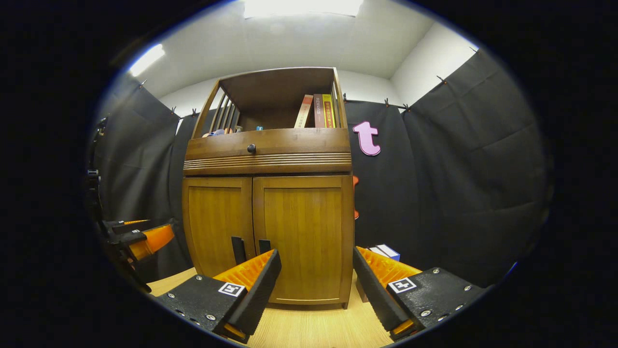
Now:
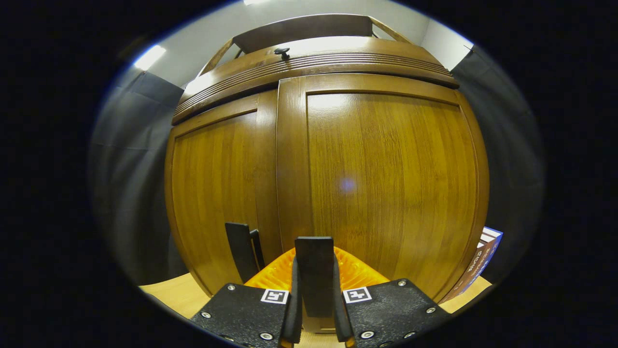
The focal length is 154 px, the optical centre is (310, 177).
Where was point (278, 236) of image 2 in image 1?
[250, 241]
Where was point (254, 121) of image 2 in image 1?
[240, 193]
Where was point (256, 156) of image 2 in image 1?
[241, 209]
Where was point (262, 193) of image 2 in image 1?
[244, 224]
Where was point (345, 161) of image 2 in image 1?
[274, 216]
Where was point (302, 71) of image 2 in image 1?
[263, 168]
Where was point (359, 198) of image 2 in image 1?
[279, 229]
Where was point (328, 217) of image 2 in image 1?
[269, 235]
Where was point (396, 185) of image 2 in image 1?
[294, 225]
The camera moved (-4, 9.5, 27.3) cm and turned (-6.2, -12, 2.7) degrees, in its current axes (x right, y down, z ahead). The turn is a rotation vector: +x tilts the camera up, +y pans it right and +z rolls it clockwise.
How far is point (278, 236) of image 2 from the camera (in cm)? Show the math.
Same point in image 1: (250, 241)
Lens distortion: too large to triangulate
Estimated depth ≈ 15.8 cm
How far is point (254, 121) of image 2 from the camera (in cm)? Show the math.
Same point in image 1: (240, 193)
Lens distortion: too large to triangulate
Estimated depth ≈ 18.3 cm
